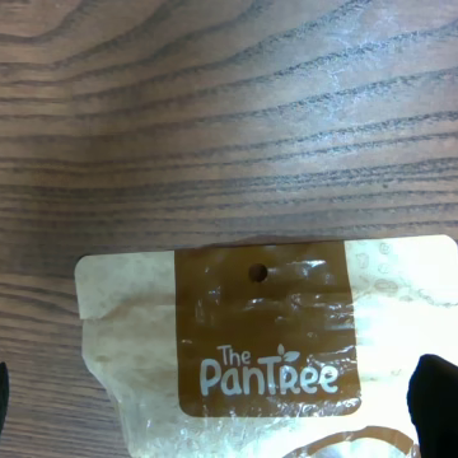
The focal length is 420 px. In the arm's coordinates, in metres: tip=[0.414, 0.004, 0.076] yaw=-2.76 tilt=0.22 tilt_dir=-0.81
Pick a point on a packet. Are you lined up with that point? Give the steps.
Packet: pixel (255, 344)
Going straight down, the gripper lands at: (208, 265)
Gap right in the image ≈ 0.020 m
Gap up in the image ≈ -0.026 m
Image right, in the arm's axes = (cos(yaw), sin(yaw)) = (cos(-2.76), sin(-2.76)) = (-0.928, -0.372)
Image up, in the arm's axes = (-sin(yaw), cos(yaw)) = (0.372, -0.928)
Move = gap right × image right + gap up × image up = 0.020 × (-0.928, -0.372) + (-0.026) × (0.372, -0.928) = (-0.028, 0.017) m
New position = tip + move = (0.414, 0.004) + (-0.028, 0.017) = (0.386, 0.021) m
Distance to move = √((-0.028)² + 0.017²) = 0.033 m
Lined up (within 0.02 m)? 0.033 ≥ 0.02, so no
